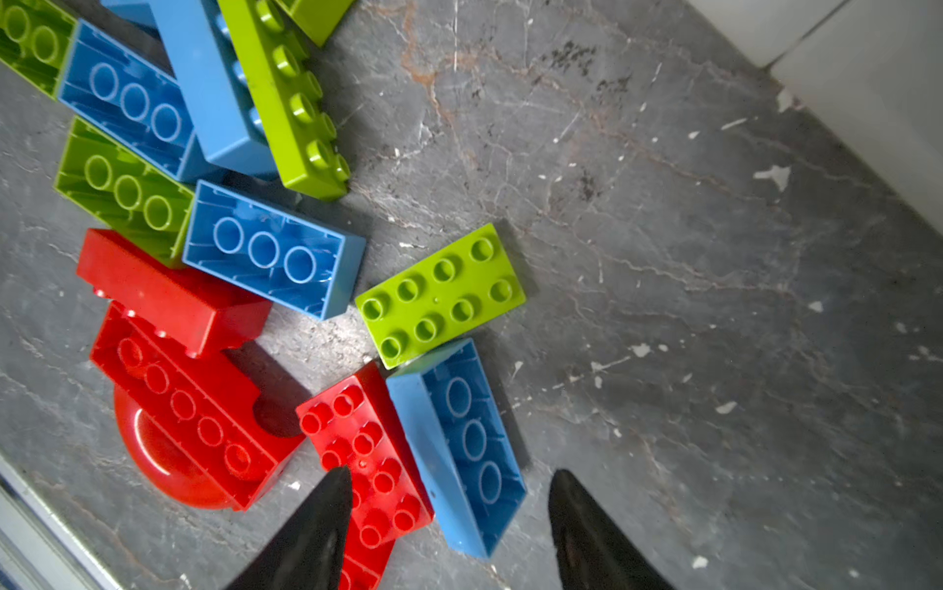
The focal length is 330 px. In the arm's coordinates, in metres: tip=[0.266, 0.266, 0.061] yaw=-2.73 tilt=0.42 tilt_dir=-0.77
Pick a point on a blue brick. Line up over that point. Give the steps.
Blue brick: pixel (440, 392)
Going straight down, the gripper lands at: (460, 441)
Error right in the picture: about -0.007 m
Error up in the picture: about 0.016 m
Picture right, in the arm's axes = (cos(yaw), sin(yaw)) = (cos(-2.73), sin(-2.73)) = (-0.916, -0.400)
Picture up, in the arm's axes = (-sin(yaw), cos(yaw)) = (0.400, -0.916)
Move = error right * picture right + error up * picture up = -0.007 * (-0.916, -0.400) + 0.016 * (0.400, -0.916) = (0.013, -0.012) m
Target = tip + move = (0.266, 0.266) + (0.013, -0.012) = (0.279, 0.254) m
Length of the move = sqrt(0.013^2 + (-0.012)^2) = 0.018 m
Lined up already (within 0.02 m)? 0.018 < 0.02, so yes
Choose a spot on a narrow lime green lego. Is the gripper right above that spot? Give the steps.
Narrow lime green lego: pixel (457, 289)
Going straight down, the gripper lands at: (460, 441)
Error right in the picture: about -0.003 m
Error up in the picture: about 0.050 m
Picture right, in the arm's axes = (cos(yaw), sin(yaw)) = (cos(-2.73), sin(-2.73)) = (-0.916, -0.400)
Picture up, in the arm's axes = (-sin(yaw), cos(yaw)) = (0.400, -0.916)
Move = error right * picture right + error up * picture up = -0.003 * (-0.916, -0.400) + 0.050 * (0.400, -0.916) = (0.023, -0.045) m
Target = tip + move = (0.266, 0.266) + (0.023, -0.045) = (0.289, 0.221) m
Length of the move = sqrt(0.023^2 + (-0.045)^2) = 0.051 m
Lined up (within 0.02 m)? 0.051 >= 0.02, so no
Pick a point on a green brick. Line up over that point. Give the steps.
Green brick: pixel (106, 179)
Going straight down, the gripper lands at: (460, 441)
Error right in the picture: about -0.154 m
Error up in the picture: about 0.093 m
Picture right, in the arm's axes = (cos(yaw), sin(yaw)) = (cos(-2.73), sin(-2.73)) = (-0.916, -0.400)
Picture up, in the arm's axes = (-sin(yaw), cos(yaw)) = (0.400, -0.916)
Move = error right * picture right + error up * picture up = -0.154 * (-0.916, -0.400) + 0.093 * (0.400, -0.916) = (0.178, -0.024) m
Target = tip + move = (0.266, 0.266) + (0.178, -0.024) = (0.444, 0.242) m
Length of the move = sqrt(0.178^2 + (-0.024)^2) = 0.180 m
Lined up already (within 0.02 m)? 0.180 >= 0.02, so no
